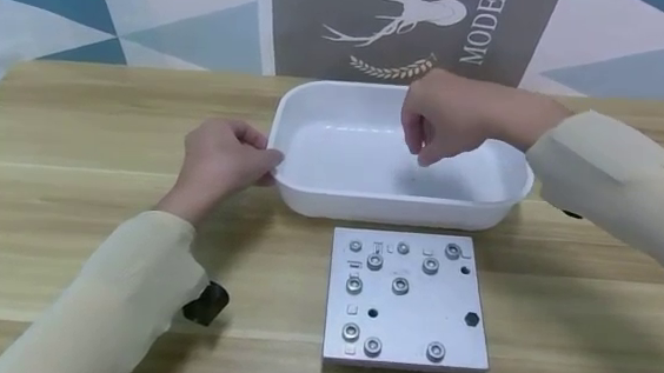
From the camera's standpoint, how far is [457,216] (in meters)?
0.511

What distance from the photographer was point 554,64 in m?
0.613

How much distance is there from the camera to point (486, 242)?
51.8cm

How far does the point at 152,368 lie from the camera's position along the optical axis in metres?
0.437

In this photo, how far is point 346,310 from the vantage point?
0.431 metres

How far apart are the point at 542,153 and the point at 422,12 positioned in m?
0.285

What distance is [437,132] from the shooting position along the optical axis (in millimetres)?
422

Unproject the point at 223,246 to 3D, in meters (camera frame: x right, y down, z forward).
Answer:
(-0.097, 0.058, 0.507)

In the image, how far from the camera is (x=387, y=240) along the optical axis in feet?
1.554

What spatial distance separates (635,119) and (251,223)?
462 millimetres

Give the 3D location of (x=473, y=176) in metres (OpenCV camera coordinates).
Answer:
(0.144, -0.012, 0.557)

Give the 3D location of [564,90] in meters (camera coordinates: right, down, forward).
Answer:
(0.280, -0.128, 0.644)

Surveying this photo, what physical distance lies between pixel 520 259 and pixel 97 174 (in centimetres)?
41.6

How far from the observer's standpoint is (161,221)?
1.225 ft

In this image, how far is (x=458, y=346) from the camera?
0.415 metres
